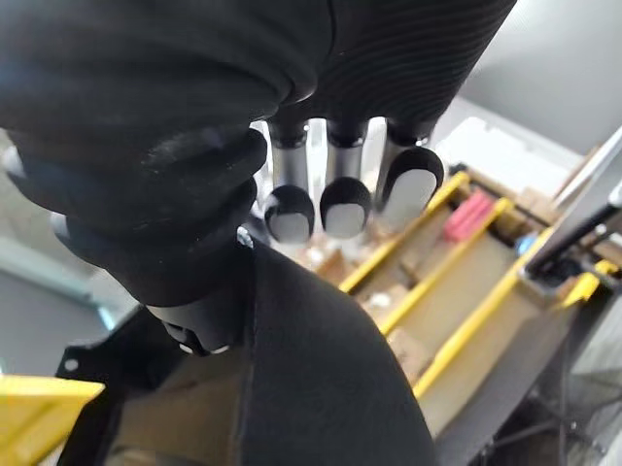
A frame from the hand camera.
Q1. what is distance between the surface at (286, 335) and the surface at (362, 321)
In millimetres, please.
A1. 26 millimeters

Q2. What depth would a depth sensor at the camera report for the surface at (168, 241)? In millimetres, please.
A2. 61 millimeters

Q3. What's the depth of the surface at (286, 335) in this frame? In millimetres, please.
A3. 69 millimeters

